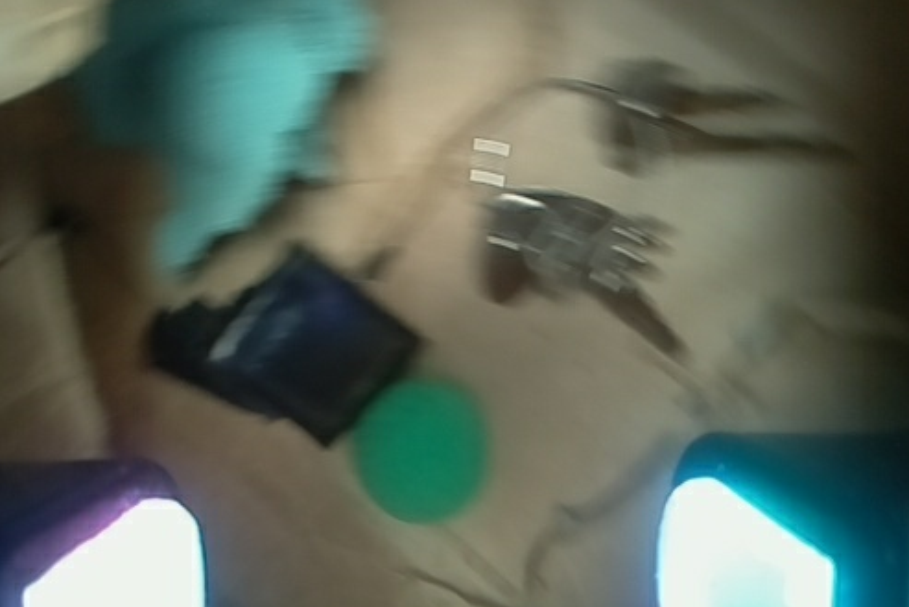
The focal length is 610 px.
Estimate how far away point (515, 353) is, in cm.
18.9
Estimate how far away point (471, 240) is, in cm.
18.7
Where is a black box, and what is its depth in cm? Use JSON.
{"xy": [283, 342], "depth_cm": 16.7}
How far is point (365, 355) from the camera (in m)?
0.171
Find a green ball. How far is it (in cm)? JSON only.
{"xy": [421, 451], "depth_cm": 17.2}
